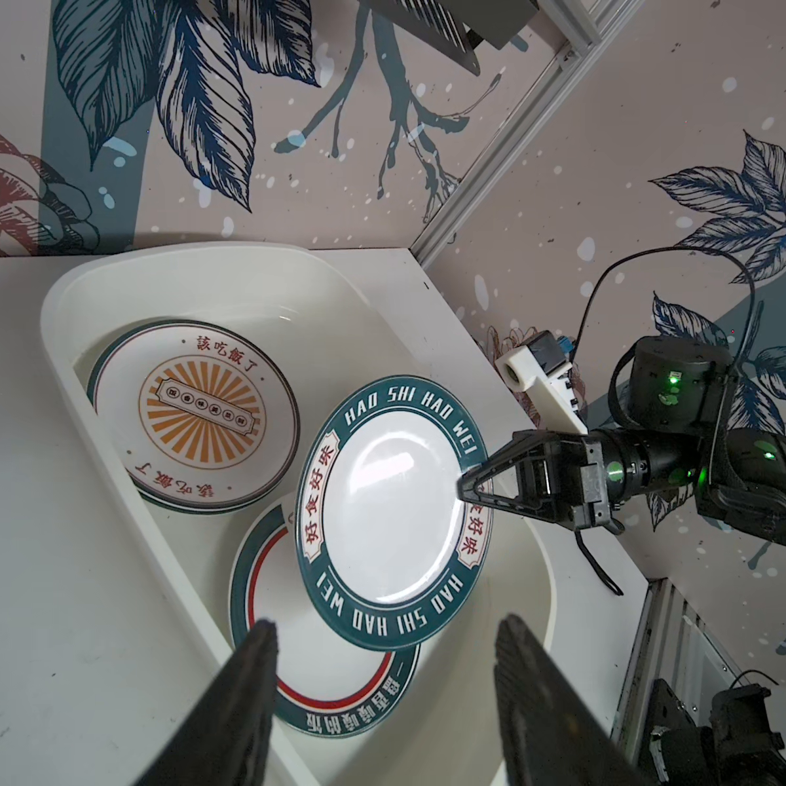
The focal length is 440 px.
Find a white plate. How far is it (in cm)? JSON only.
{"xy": [342, 683], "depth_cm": 36.0}
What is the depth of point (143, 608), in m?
0.314
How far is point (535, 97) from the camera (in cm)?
72.2
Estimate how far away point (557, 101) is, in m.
0.713
